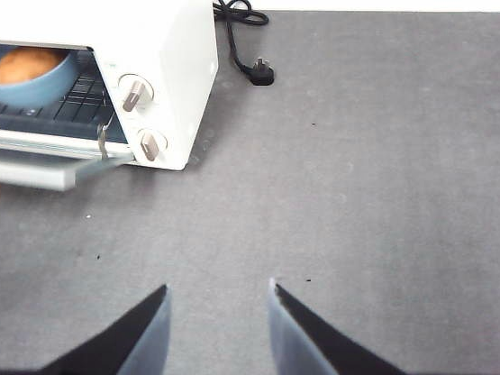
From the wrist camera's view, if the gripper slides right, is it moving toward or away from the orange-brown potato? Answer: away from
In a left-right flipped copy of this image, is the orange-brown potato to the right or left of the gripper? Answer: right
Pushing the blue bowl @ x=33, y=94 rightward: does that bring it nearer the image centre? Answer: yes
